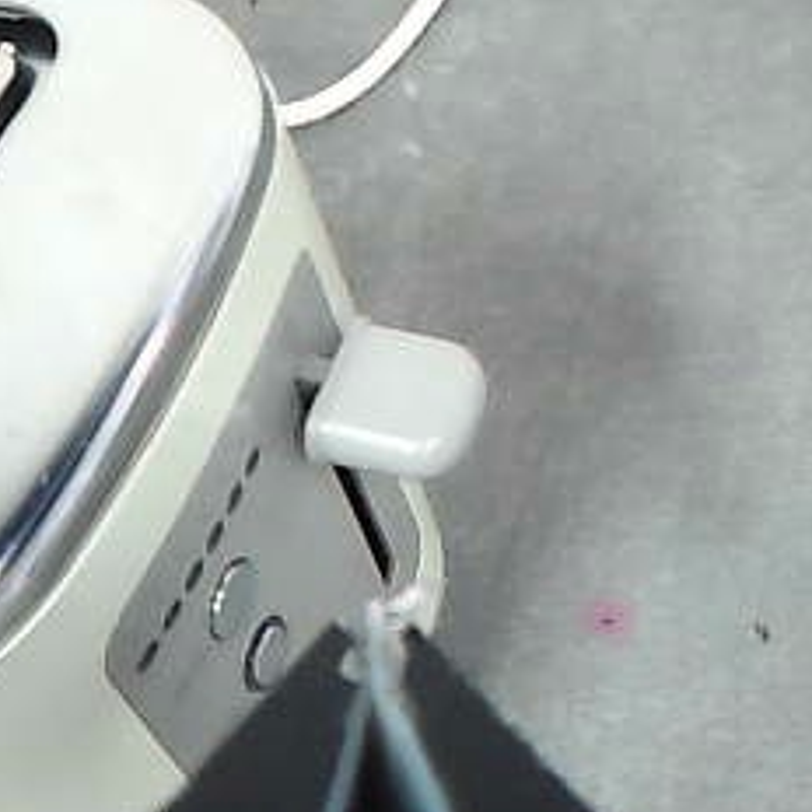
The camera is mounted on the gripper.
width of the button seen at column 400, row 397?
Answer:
28 millimeters
